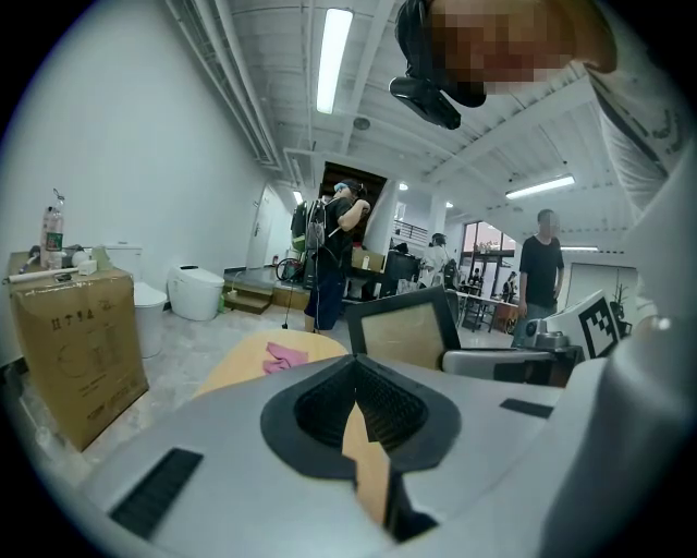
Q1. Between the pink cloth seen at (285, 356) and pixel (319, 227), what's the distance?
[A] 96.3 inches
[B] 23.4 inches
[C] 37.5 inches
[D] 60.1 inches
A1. [C] 37.5 inches

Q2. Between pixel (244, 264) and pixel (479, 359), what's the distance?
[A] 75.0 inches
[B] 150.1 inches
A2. [B] 150.1 inches

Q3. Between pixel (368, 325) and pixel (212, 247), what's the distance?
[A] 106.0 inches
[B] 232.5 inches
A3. [A] 106.0 inches

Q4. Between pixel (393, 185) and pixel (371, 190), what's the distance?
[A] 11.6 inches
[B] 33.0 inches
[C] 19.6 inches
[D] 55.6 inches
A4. [C] 19.6 inches

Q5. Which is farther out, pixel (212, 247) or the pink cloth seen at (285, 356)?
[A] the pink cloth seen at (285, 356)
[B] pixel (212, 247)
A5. [B] pixel (212, 247)

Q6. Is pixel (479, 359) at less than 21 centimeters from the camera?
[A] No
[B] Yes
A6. [B] Yes

